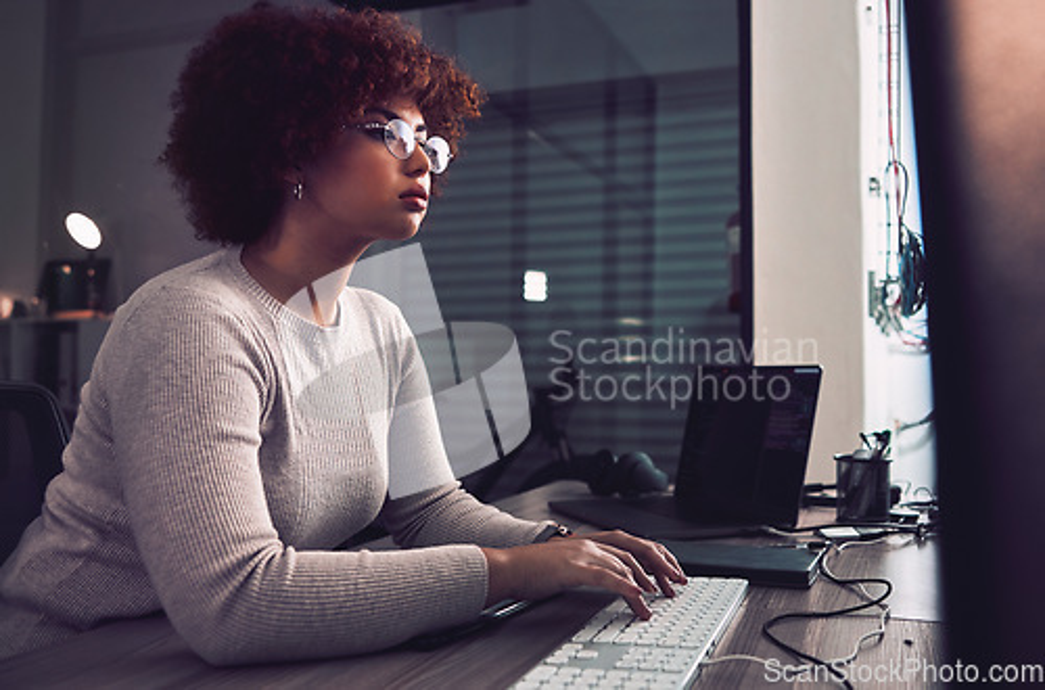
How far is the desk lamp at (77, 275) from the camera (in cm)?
235.2
